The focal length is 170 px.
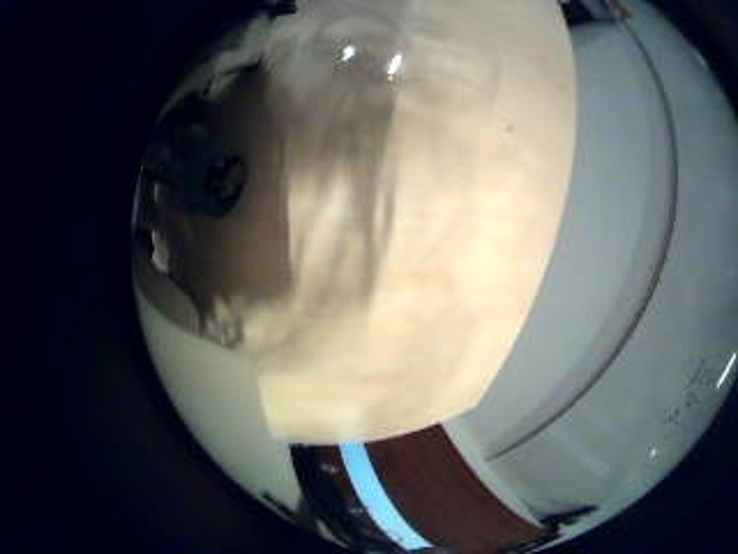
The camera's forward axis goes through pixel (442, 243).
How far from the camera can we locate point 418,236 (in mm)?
81

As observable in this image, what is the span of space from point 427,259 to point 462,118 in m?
0.07

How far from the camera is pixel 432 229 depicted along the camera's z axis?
0.08 meters

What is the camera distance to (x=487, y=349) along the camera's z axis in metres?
0.15

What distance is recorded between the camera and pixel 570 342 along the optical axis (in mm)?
454

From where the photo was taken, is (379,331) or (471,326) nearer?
(379,331)

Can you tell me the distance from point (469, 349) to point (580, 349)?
583 millimetres

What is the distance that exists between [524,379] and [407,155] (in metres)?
0.83

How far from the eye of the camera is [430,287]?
9.5 centimetres

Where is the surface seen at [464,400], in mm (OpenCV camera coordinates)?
(30, 221, 190)

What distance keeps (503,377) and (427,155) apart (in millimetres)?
821

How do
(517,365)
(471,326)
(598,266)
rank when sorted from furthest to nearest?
(517,365), (598,266), (471,326)

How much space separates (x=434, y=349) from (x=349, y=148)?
0.13 meters

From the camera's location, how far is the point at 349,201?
0.06 meters

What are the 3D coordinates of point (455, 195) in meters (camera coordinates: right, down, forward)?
(0.006, -0.024, 0.084)

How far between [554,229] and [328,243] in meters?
0.17

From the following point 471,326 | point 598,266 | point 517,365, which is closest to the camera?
point 471,326

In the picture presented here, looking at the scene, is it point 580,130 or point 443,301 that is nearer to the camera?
point 443,301

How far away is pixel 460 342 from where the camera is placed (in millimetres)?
127

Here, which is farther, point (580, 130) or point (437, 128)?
point (580, 130)

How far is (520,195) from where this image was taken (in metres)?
0.11

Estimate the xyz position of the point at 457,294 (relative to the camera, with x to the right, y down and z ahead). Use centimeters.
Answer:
(0.9, 3.2, 10.7)

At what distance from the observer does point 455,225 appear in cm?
9.0
